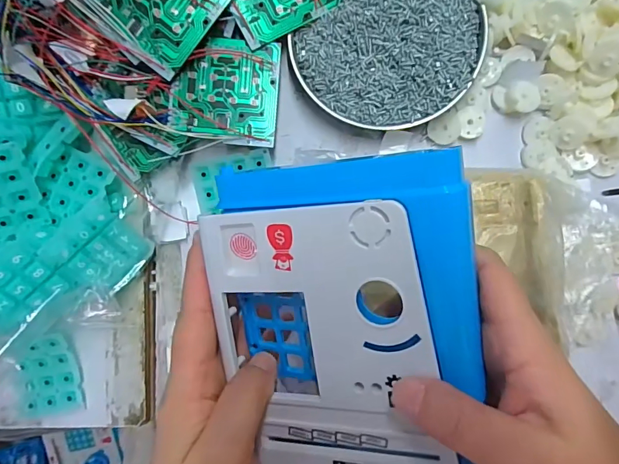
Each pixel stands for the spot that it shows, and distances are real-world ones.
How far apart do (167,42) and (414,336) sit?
23.9 centimetres

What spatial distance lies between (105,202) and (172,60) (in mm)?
106

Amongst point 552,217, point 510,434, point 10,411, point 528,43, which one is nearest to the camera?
point 510,434

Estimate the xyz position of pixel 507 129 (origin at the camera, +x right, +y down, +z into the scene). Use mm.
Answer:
(148, -77, 302)

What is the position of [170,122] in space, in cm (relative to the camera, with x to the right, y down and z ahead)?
(-9.3, -7.4, 28.8)

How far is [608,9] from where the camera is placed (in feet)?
0.89

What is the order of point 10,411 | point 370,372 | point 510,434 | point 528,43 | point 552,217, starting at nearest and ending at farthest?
1. point 510,434
2. point 370,372
3. point 552,217
4. point 528,43
5. point 10,411

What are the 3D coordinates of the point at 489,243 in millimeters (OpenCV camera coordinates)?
(120, 7, 275)

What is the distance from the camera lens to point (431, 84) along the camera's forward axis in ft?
0.92

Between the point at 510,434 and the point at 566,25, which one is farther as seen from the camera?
the point at 566,25

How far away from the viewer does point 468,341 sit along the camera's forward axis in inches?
7.39

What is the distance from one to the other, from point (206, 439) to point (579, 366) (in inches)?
10.01

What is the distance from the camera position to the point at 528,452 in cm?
15.9

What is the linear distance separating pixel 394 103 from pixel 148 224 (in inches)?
7.84

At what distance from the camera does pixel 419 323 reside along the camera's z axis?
18.1 centimetres

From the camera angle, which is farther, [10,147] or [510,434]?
[10,147]

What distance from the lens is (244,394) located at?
0.21 m

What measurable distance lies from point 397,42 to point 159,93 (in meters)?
0.17

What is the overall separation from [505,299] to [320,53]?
207 mm

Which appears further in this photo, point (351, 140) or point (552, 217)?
point (351, 140)

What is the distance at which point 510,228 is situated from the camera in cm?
27.2

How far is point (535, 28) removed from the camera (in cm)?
28.8

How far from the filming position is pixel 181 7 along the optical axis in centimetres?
27.4
